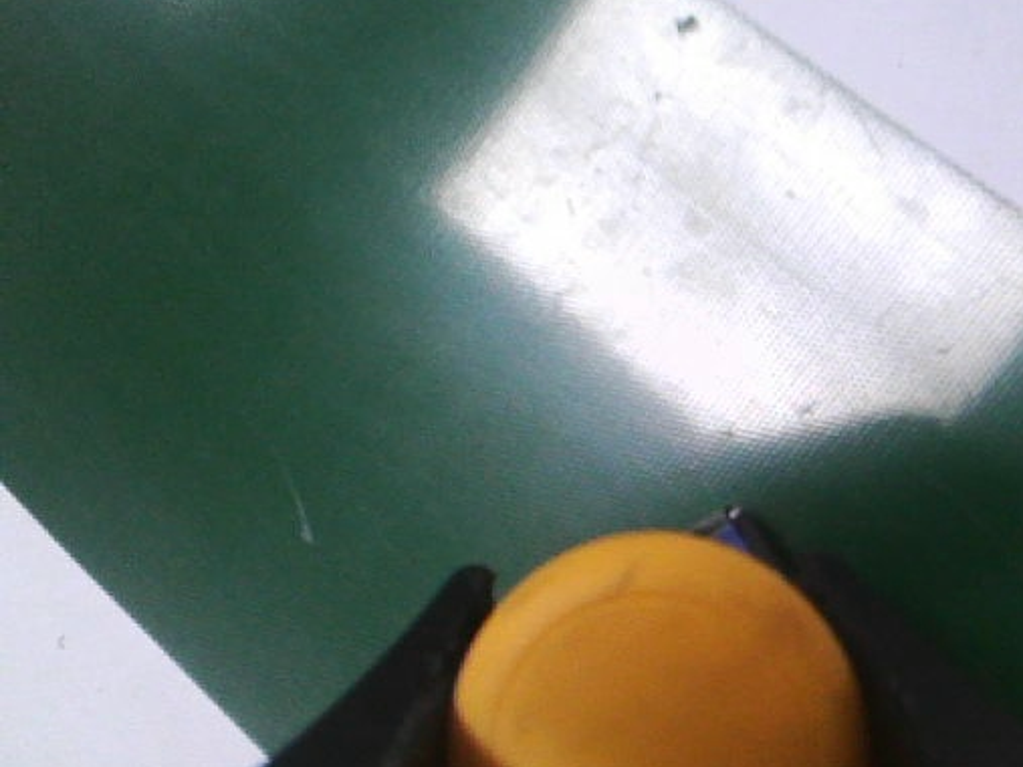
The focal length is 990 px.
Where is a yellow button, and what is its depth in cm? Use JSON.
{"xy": [660, 715], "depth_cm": 8.3}
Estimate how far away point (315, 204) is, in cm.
17.2
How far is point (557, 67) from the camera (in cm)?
16.7
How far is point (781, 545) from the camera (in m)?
0.153
